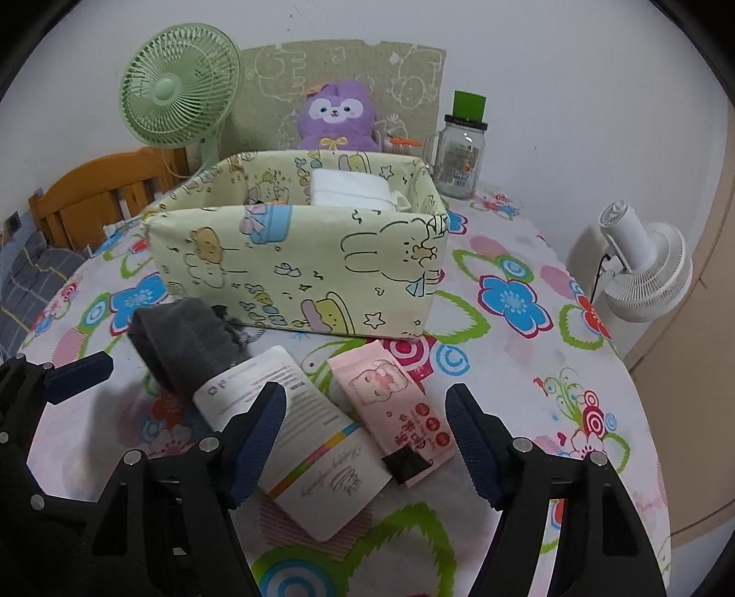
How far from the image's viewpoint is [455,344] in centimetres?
20.5

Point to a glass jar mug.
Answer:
[458, 155]

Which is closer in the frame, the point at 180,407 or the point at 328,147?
the point at 180,407

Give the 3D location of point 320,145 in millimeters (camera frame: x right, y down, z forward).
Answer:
(-72, -271, 392)

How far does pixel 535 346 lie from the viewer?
0.21 meters

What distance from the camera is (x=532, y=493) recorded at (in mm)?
51

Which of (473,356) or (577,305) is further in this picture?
(577,305)

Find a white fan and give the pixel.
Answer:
[643,271]

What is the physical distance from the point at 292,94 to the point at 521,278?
52.9 cm

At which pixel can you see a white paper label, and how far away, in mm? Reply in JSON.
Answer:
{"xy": [303, 441], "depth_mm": 134}

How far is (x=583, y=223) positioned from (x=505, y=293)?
574 millimetres

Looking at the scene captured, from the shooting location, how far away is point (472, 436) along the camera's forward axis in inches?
3.34

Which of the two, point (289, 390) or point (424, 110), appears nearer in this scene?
point (289, 390)

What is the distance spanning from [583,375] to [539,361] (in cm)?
4.8

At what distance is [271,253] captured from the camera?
0.485 ft

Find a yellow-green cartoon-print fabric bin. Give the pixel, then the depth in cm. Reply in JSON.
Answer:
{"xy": [298, 267], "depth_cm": 15.5}

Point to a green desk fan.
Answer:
[178, 96]

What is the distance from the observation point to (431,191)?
0.553ft

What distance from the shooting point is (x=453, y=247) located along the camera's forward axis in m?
0.31

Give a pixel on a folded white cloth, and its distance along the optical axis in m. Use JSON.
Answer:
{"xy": [348, 188], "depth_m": 0.196}

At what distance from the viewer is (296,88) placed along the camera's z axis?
0.41 m

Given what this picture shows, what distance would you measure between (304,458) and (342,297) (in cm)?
9.6

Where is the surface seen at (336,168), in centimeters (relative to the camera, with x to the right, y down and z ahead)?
(-2.9, -14.3, 25.1)
